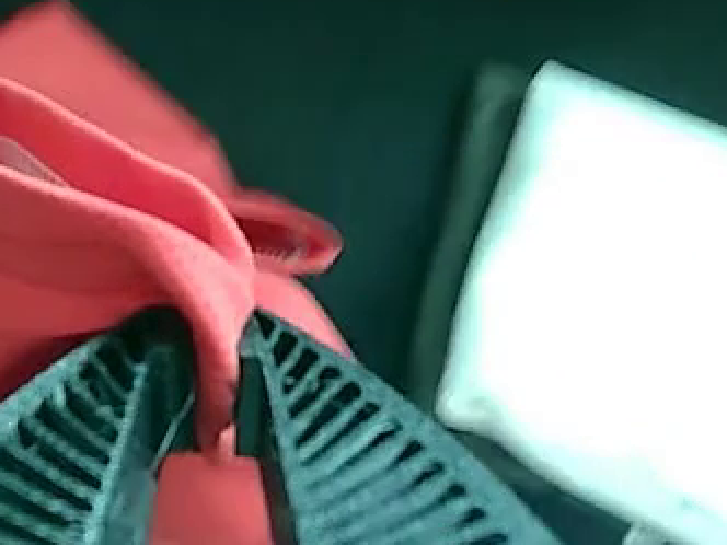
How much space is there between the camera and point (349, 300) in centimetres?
36.6

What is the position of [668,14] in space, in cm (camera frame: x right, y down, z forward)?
(13.4, -11.4, 44.6)

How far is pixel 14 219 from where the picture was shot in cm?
13.3

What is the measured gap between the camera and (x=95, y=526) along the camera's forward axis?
0.092 m

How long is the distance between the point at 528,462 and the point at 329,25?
0.180 meters

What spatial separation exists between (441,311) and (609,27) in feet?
0.528

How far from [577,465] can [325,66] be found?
171 mm

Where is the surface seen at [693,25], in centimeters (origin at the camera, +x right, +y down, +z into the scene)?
(14.4, -10.9, 44.8)

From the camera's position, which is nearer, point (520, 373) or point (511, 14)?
point (520, 373)

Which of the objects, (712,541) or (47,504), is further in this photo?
(712,541)

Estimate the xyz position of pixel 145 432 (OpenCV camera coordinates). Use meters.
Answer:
(-0.025, 0.018, 0.114)

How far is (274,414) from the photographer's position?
0.109 meters

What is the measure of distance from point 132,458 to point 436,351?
0.827 feet

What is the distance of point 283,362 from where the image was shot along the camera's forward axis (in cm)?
12.4

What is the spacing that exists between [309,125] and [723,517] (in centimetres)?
19.3

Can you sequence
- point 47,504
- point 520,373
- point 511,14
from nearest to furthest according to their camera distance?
point 47,504 → point 520,373 → point 511,14

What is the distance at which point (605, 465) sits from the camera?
0.334m

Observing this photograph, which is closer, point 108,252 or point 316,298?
point 108,252

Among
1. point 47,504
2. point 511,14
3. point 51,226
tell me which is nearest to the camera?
point 47,504

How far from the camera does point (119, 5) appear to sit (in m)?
0.365

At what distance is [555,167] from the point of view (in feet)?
1.179

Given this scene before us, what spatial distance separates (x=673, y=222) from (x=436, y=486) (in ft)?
0.964

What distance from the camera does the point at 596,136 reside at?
0.368 m
